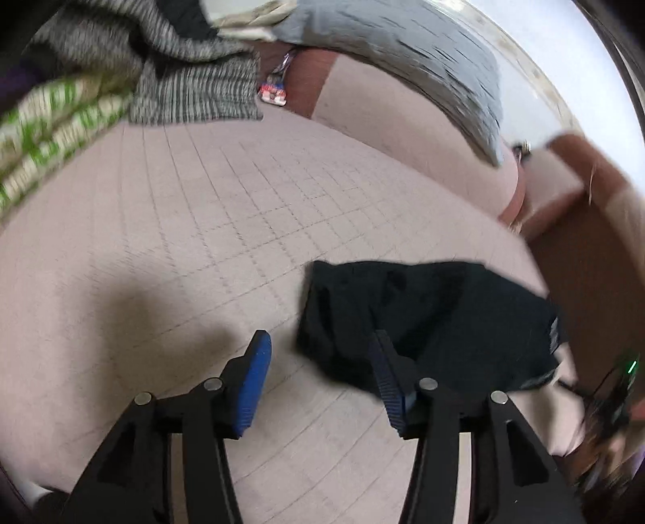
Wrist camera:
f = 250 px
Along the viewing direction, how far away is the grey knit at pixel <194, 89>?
It's about 29.6 centimeters away.
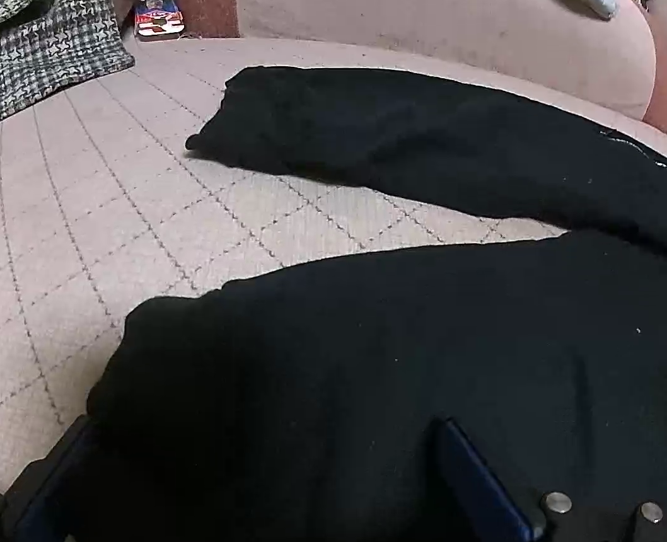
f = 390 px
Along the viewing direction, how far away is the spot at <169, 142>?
It's about 20.5 centimeters away.
